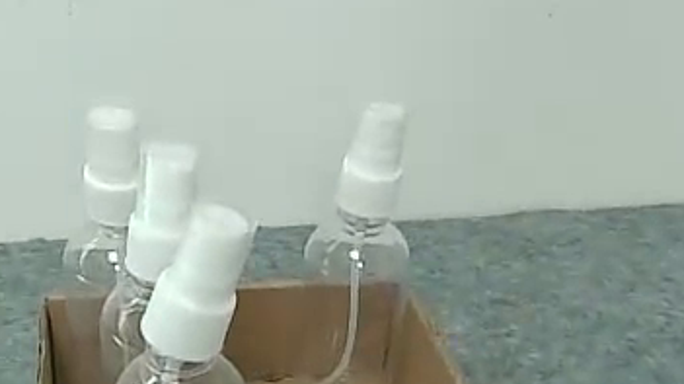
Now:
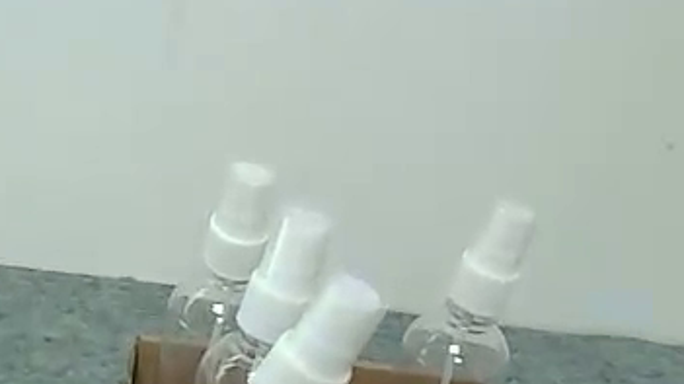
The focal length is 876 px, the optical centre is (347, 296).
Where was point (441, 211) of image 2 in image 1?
[339, 117]
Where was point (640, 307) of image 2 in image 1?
[551, 178]
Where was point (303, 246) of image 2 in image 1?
[171, 181]
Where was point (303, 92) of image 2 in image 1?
[174, 19]
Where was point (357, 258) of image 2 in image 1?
[265, 179]
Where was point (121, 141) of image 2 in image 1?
out of view
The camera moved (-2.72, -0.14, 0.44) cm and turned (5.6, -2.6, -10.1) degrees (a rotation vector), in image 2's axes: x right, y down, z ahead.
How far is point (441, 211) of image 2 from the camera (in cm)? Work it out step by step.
Match in image 1: (339, 117)
Lens distortion: small
Corrected for the turn = (339, 117) rotated by (-5.6, 2.6, 10.1) degrees = (402, 209)
Shift in x = 402 - 441 = -39 px
Pixels from centre = 402 - 347 = 55 px
Depth = (focal length * move right - pixels from centre * move ahead) / shift = (876 * (-2.72) - 55 * 0.44) / (-39) = (-2382.72 - 24.2) / (-39) = -2406.92 / (-39) = 61.7 cm
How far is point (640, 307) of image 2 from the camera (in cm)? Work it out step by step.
Match in image 1: (551, 178)
Lens distortion: small
Corrected for the turn = (551, 178) rotated by (-5.6, 2.6, 10.1) degrees = (602, 304)
Shift in x = 602 - 640 = -38 px
Pixels from centre = 602 - 347 = 255 px
Depth = (focal length * move right - pixels from centre * move ahead) / shift = (876 * (-2.72) - 255 * 0.44) / (-38) = (-2382.72 - 112.2) / (-38) = -2494.92 / (-38) = 65.7 cm
